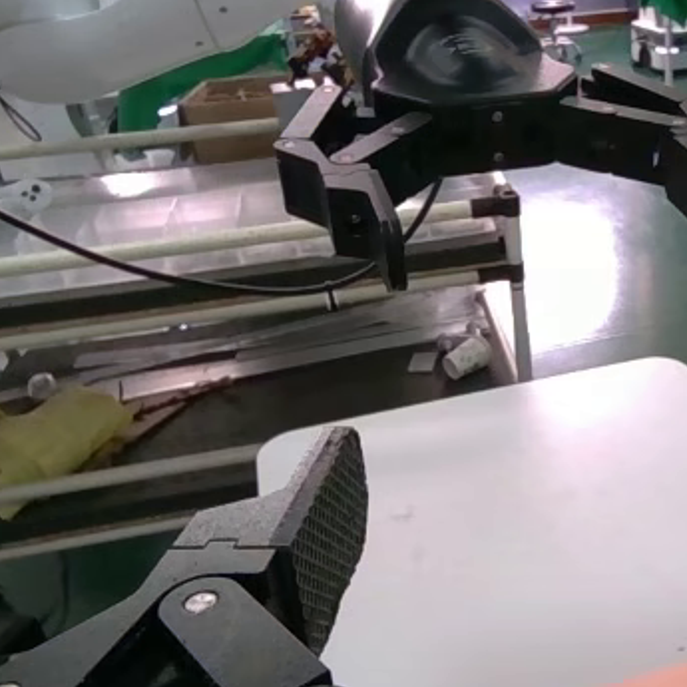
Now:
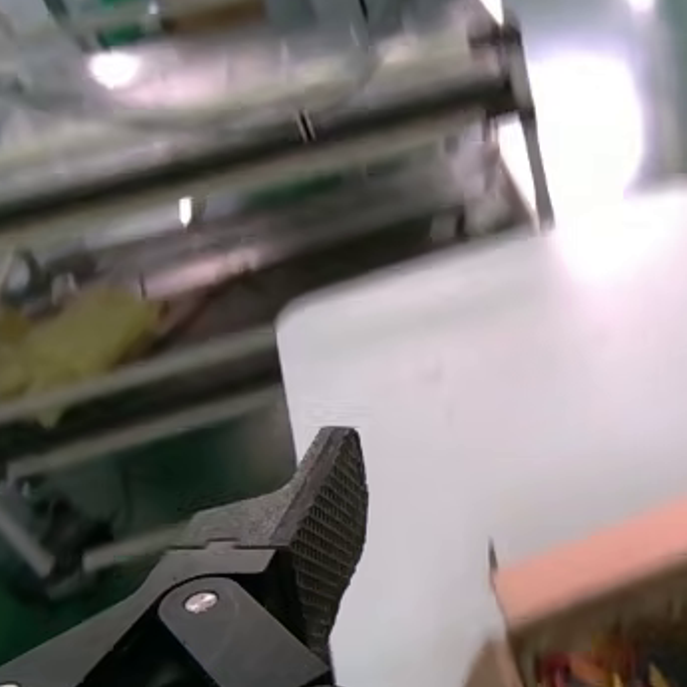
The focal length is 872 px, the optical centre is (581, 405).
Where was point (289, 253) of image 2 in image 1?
[268, 371]
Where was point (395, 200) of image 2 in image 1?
[378, 330]
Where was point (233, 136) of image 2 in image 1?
[237, 261]
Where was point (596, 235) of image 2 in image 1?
[571, 389]
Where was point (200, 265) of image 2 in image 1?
[179, 375]
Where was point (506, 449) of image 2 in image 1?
[470, 594]
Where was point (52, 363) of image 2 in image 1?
[20, 456]
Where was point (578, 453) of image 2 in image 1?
[538, 605]
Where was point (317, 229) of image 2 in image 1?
[300, 350]
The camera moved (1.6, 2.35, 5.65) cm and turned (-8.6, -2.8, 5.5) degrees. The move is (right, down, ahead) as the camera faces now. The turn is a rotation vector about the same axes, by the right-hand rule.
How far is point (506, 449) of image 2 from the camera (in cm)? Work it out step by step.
Match in image 1: (470, 594)
Lens distortion: small
Corrected for the turn = (470, 594) rotated by (8.6, 2.8, -5.5) degrees = (527, 467)
Parallax in x = 527 - 506 = 21 px
Pixels from centre = 527 - 581 = -54 px
Depth = (focal length × move right - pixels from centre × move ahead) / parallax = (872 × 1.6 - (-54) × 5.65) / 21 = (1395.2 - (-305.1)) / 21 = 1700.3 / 21 = 81.0 cm
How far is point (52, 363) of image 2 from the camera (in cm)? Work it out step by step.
Match in image 1: (20, 456)
Lens distortion: small
Corrected for the turn = (20, 456) rotated by (8.6, 2.8, -5.5) degrees = (80, 375)
Parallax in x = 80 - 52 = 28 px
Pixels from centre = 80 - 581 = -501 px
Depth = (focal length × move right - pixels from centre × move ahead) / parallax = (872 × 1.6 - (-501) × 5.65) / 28 = (1395.2 - (-2830.65)) / 28 = 4225.85 / 28 = 150.9 cm
